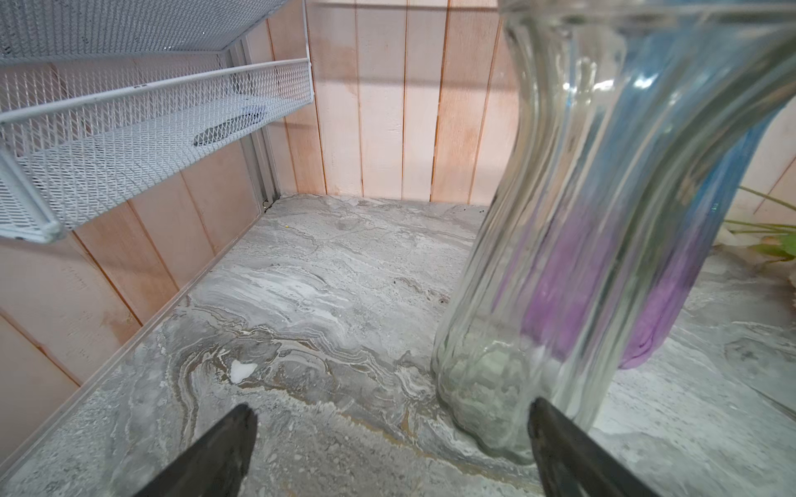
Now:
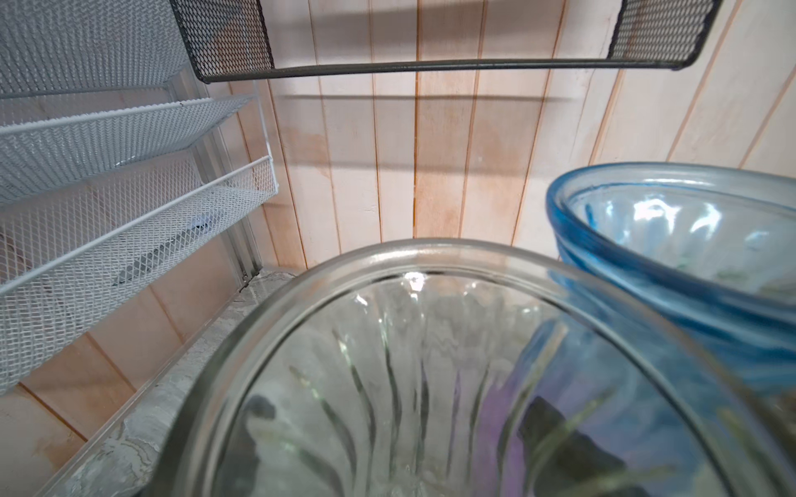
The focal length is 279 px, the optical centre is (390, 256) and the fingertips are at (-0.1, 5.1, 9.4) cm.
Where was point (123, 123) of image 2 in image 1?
out of view
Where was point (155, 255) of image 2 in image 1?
[221, 129]
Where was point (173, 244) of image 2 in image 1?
[233, 124]
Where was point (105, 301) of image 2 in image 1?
[183, 157]
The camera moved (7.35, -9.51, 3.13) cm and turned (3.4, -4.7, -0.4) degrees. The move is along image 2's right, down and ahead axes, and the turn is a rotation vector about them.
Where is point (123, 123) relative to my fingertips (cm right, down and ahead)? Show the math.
In image 1: out of view, so can't triangulate
Depth by eye ≈ 19.6 cm
Right of the camera ≈ -18.7 cm
Down from the camera ≈ -8.8 cm
Offset = (right, down, depth) - fingertips = (-18.7, -8.8, 19.6) - (-0.1, 5.1, 9.4) = (-18.6, -13.9, 10.2) cm
Would closing now pinch that exact spot? no
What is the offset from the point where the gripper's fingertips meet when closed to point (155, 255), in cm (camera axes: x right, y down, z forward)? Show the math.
In image 1: (221, 129)
Lens distortion: small, but non-square pixels can throw off triangulation
Depth by eye ≈ 24.3 cm
Right of the camera = (x - centre x) × depth / focal length = (155 - 390) × 24.3 / 279 = -20.5 cm
Down from the camera = (y - centre y) × depth / focal length = (255 - 256) × 24.3 / 279 = -0.1 cm
Offset = (right, down, depth) - fingertips = (-20.5, -0.1, 24.3) - (-0.1, 5.1, 9.4) = (-20.4, -5.2, 14.9) cm
Would closing now pinch that exact spot? no
